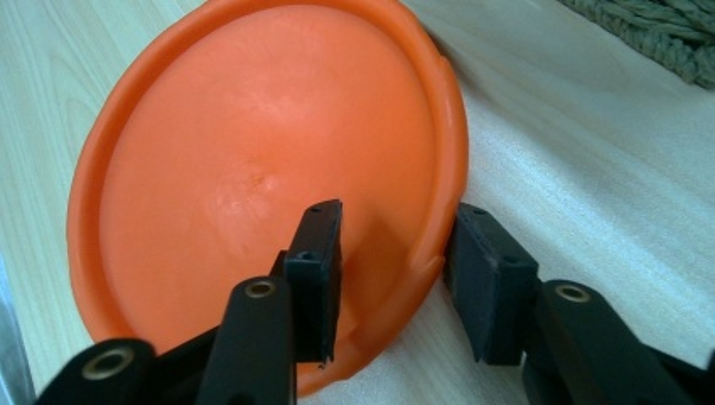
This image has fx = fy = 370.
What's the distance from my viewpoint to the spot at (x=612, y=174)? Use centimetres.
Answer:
Approximately 10.3 cm.
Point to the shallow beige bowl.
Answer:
I can't find the shallow beige bowl in this picture.
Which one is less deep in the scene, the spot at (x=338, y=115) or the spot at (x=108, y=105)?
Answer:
The spot at (x=338, y=115), by the look of it.
